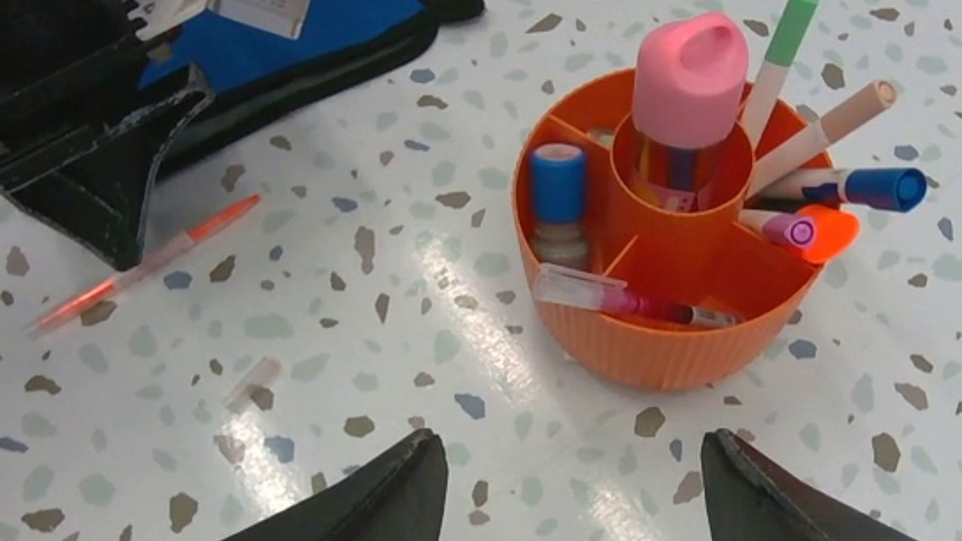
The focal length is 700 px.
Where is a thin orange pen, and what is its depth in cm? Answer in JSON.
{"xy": [182, 244], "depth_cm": 40.3}
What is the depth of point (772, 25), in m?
0.47
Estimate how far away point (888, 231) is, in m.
0.42
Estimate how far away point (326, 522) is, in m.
0.09
